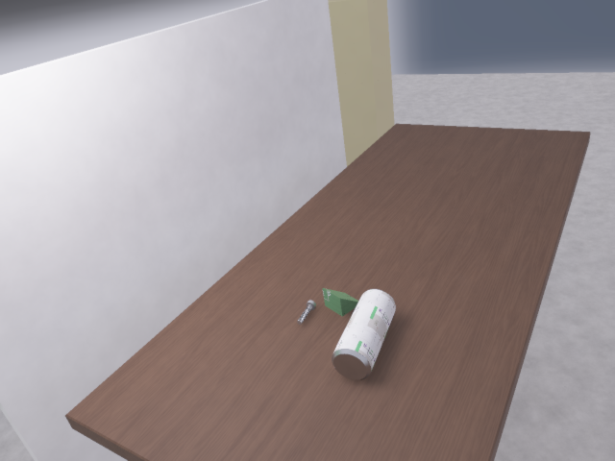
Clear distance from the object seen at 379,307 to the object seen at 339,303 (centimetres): 2.2 centimetres
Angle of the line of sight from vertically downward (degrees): 61 degrees
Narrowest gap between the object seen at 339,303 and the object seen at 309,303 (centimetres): 1.4 centimetres
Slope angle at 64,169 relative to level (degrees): 90 degrees
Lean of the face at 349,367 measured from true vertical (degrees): 0 degrees
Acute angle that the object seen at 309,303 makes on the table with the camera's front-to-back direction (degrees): 30 degrees
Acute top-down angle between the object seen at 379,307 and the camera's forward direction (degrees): 28 degrees
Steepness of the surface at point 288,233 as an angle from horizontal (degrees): 0 degrees
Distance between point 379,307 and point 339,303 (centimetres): 7.9 centimetres
